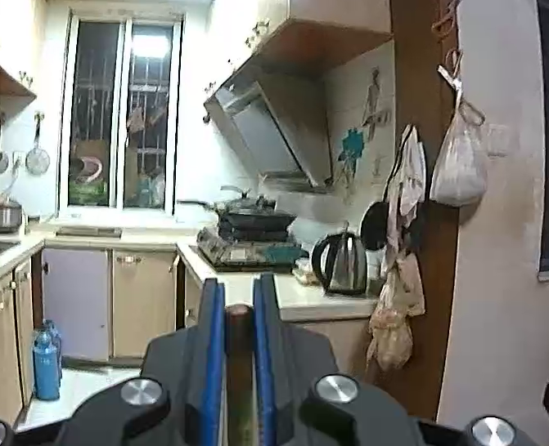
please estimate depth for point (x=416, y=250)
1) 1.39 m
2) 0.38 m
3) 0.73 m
1
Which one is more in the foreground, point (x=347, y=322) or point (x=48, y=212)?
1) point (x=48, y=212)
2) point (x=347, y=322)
2
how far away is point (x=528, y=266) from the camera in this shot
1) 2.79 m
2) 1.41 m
2
